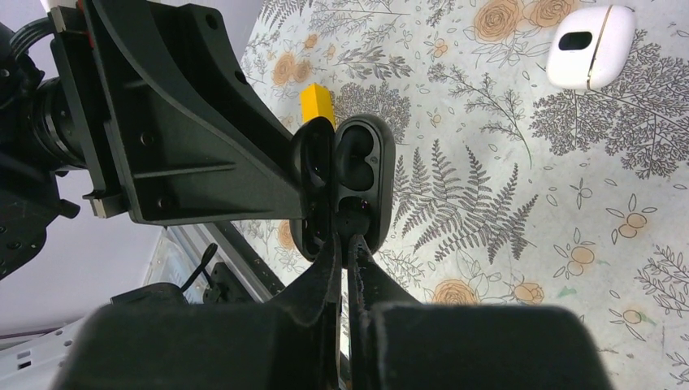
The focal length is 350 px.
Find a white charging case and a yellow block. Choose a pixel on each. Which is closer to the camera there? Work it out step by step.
White charging case: at (594, 34), depth ≈ 22.2 cm
Yellow block: at (317, 103), depth ≈ 38.3 cm
Depths: 22.2 < 38.3
Closer: white charging case
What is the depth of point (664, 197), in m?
0.209
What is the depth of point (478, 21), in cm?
30.0
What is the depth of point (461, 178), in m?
0.292
